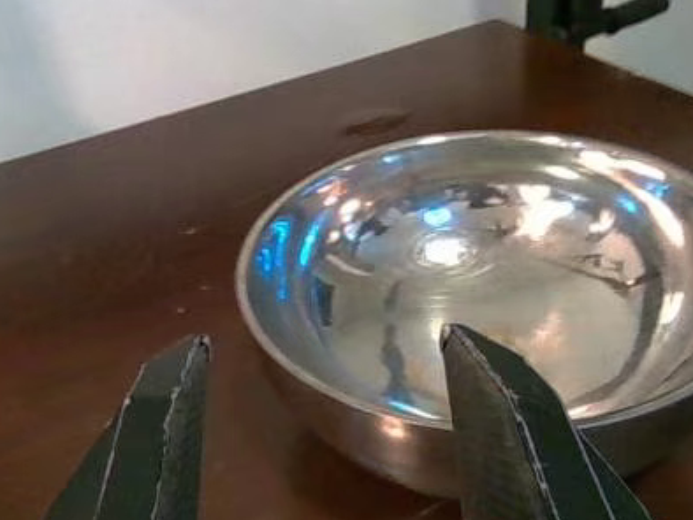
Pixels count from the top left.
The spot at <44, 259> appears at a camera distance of 38.4 cm.
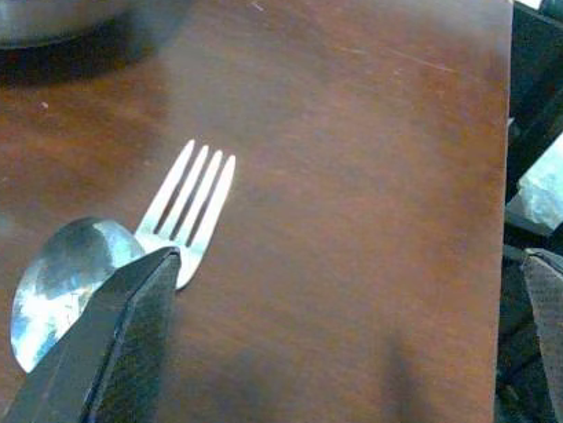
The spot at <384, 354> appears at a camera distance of 17.1 cm.
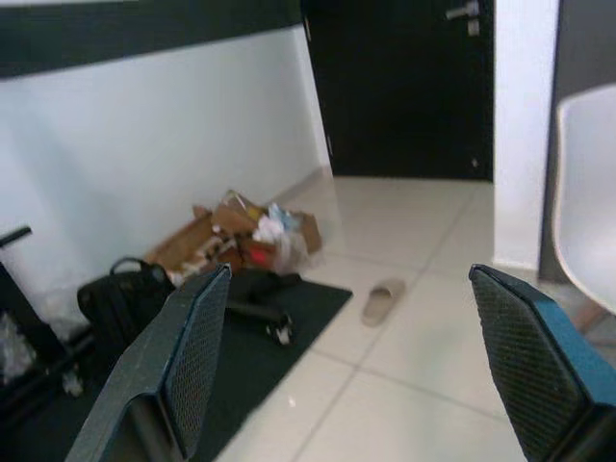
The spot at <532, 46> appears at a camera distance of 90.6 cm.
